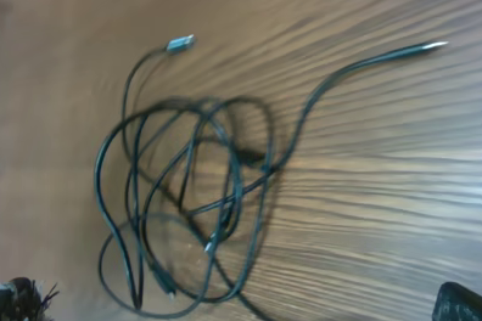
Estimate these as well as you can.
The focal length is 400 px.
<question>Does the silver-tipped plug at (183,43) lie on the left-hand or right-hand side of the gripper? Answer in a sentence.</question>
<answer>To reach the silver-tipped plug at (183,43), the hand has to go left.</answer>
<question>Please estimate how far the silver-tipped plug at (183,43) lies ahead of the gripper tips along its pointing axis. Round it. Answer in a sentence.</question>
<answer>Measured along the approach axis, the fingertips are short of the silver-tipped plug at (183,43) by 15 inches.</answer>
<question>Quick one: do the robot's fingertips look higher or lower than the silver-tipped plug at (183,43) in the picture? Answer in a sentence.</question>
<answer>The robot's fingertips are lower in the picture.</answer>
